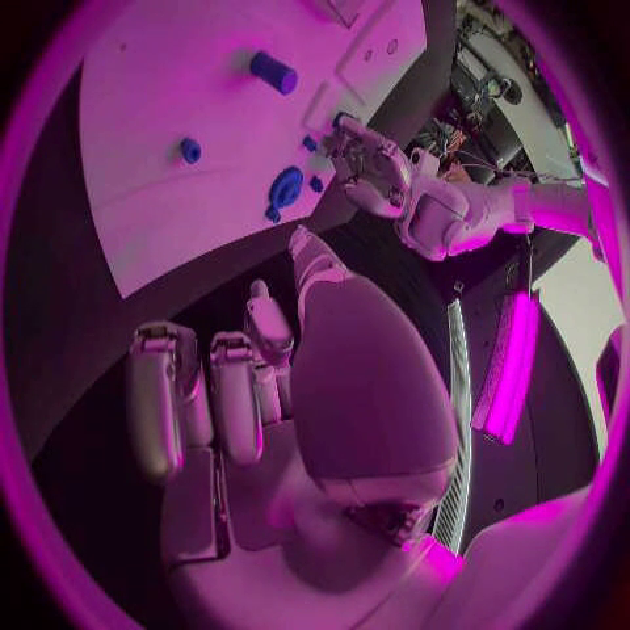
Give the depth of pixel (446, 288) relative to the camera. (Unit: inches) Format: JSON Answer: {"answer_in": 83.9}
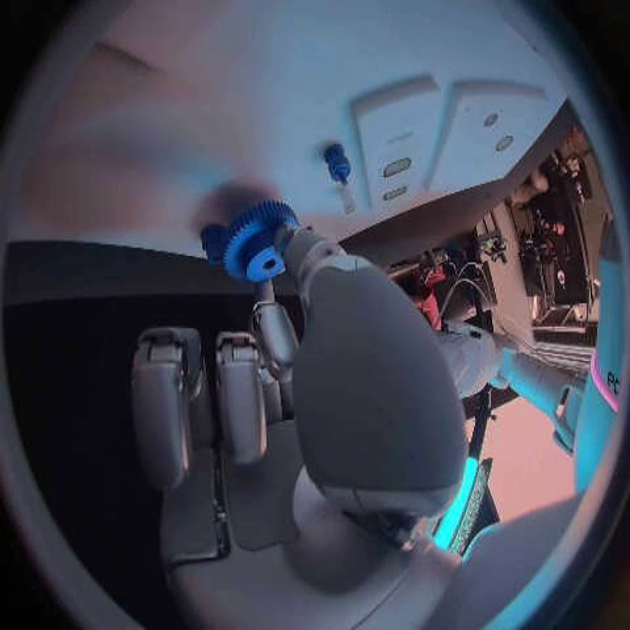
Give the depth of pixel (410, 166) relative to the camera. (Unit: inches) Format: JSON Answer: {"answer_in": 4.3}
